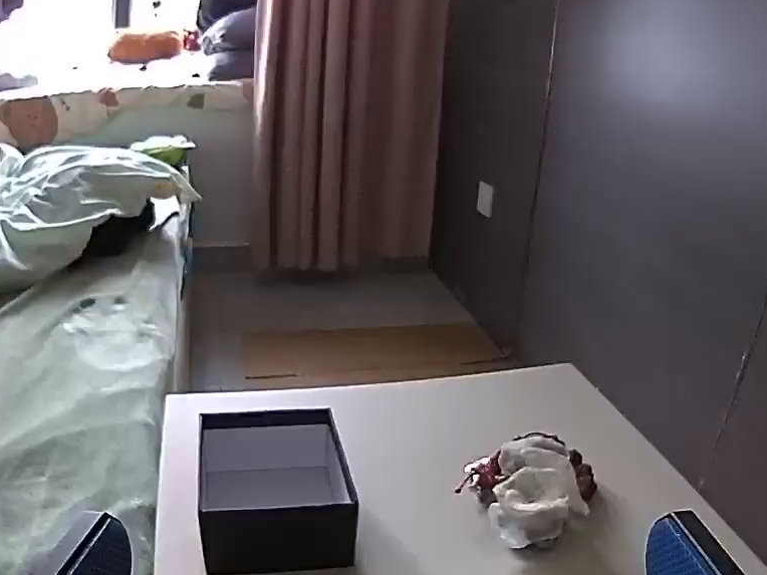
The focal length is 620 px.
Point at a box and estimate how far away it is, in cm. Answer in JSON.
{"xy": [276, 504], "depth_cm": 39.3}
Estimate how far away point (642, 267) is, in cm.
103.9
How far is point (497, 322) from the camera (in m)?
1.648
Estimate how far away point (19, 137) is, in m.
1.626
